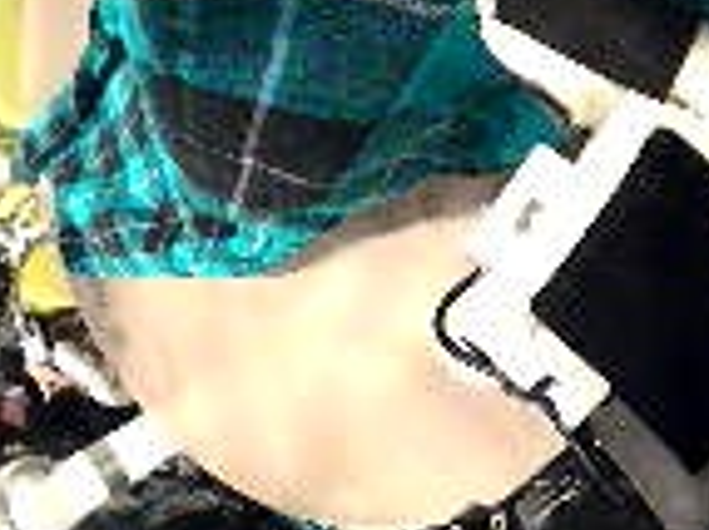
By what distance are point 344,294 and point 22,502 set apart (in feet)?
2.05

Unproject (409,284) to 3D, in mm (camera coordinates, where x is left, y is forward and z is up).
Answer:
(-26, 178, -9)

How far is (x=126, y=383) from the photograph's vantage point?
1.666ft

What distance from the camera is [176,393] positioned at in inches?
15.38

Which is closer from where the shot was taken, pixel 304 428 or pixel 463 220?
pixel 463 220

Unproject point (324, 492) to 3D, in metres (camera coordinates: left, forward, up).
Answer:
(0.023, 0.272, -0.186)

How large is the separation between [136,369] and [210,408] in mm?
189

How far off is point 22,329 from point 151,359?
0.17m

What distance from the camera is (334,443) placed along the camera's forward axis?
9.62 inches

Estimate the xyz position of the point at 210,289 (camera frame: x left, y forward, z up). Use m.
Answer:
(0.112, 0.279, -0.018)

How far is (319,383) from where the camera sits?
23.5 centimetres

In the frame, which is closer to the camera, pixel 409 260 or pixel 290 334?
pixel 409 260

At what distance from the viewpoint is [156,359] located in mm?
392

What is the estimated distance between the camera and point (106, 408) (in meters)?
1.46

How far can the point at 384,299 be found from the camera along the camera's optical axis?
0.619 ft

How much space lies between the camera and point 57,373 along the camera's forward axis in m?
1.43

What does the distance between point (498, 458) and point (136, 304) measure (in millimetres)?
387

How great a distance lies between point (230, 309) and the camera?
0.27 metres

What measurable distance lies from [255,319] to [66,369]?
1.72 meters

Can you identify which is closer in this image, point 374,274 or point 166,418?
point 374,274

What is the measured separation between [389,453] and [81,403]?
1.84m

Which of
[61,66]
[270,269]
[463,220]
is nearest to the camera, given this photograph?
[463,220]

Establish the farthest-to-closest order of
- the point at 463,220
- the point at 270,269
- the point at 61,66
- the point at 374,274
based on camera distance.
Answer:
the point at 61,66, the point at 270,269, the point at 374,274, the point at 463,220
